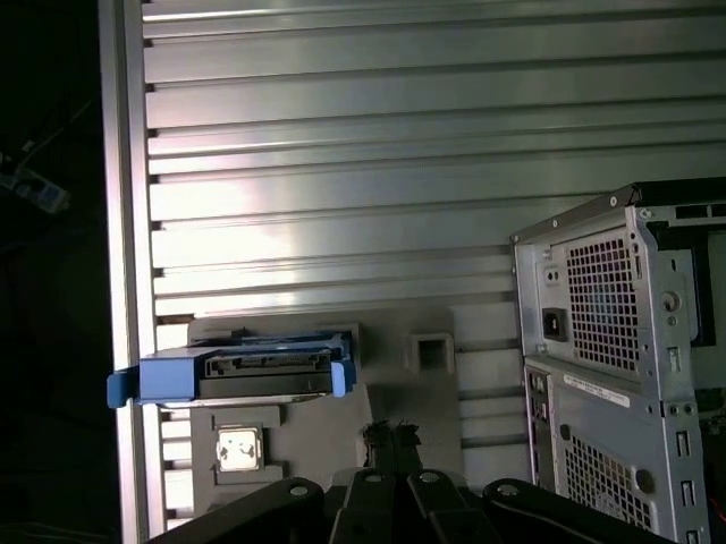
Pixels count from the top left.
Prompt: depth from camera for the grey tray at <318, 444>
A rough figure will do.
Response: 36 cm

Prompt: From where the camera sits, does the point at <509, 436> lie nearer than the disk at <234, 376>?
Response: nope

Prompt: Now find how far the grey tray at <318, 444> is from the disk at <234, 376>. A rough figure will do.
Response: 17 cm

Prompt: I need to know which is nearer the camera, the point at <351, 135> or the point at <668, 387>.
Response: the point at <668, 387>

